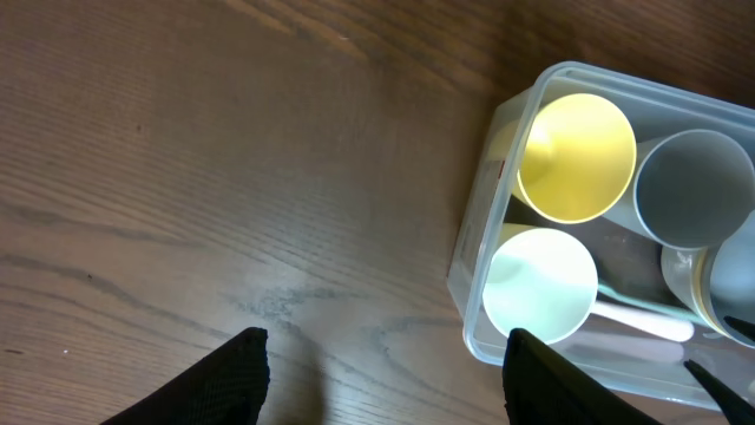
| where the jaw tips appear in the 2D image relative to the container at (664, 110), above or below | Below. |
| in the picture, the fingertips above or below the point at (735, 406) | Above. |
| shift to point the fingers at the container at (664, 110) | Right 0.174 m and up 0.026 m. |
